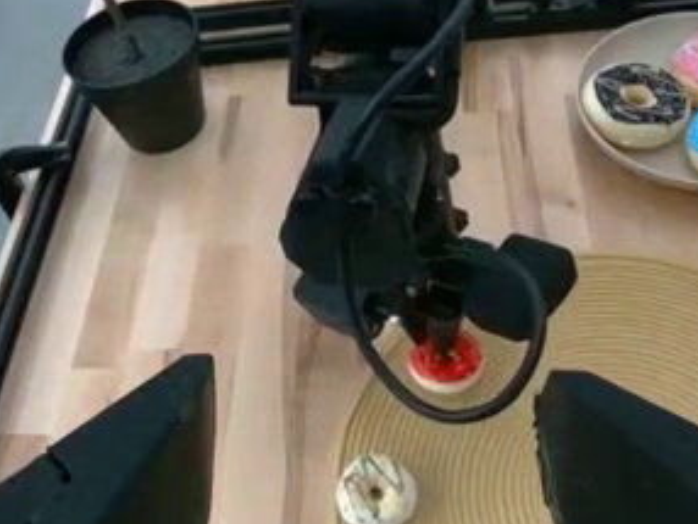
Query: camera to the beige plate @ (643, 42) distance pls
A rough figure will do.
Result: Close to 674 millimeters.
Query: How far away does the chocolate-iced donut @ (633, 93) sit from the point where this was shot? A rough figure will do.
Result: The camera is 629 millimeters from the chocolate-iced donut @ (633, 93).
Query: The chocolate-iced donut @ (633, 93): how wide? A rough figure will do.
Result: roughly 80 millimeters
